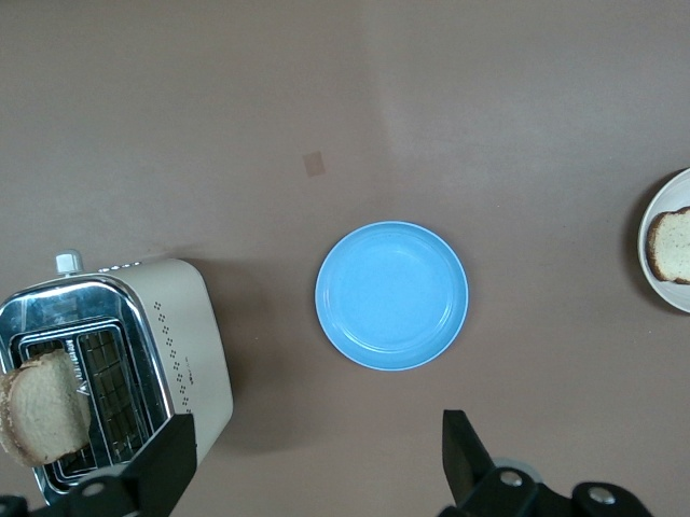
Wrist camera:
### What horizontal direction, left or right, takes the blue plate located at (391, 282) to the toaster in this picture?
Left

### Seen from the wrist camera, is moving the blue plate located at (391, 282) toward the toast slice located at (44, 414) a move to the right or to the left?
Left

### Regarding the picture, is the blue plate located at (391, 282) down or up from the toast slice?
Up

